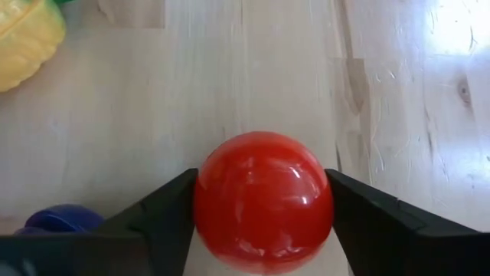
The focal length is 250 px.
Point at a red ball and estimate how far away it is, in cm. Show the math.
Location: (264, 202)
Opposite edges: (194, 203), (332, 203)
Size in the image = 332 - 194 = 138 px
True size: about 4.8 cm
Distance from the camera = focal length * true size / size in the image = 250 * 4.8 / 138 = 8.7 cm
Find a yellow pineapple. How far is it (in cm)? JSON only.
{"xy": [33, 29], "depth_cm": 9.8}
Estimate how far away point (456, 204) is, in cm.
13.4
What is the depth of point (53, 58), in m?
0.122
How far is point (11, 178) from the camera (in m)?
0.111
